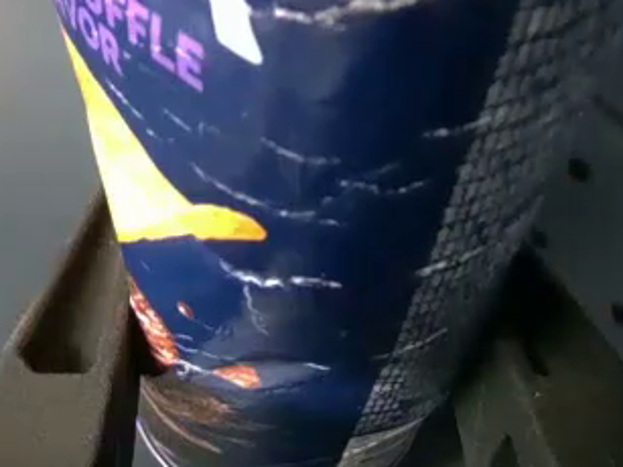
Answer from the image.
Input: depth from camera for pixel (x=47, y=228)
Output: Around 17.9 cm.
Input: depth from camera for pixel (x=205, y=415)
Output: Around 9.5 cm.
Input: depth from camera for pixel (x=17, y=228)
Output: Around 17.8 cm.
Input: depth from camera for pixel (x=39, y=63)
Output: Around 21.2 cm.
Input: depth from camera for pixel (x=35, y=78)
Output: Around 20.8 cm.
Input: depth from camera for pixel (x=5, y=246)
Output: Around 17.5 cm.
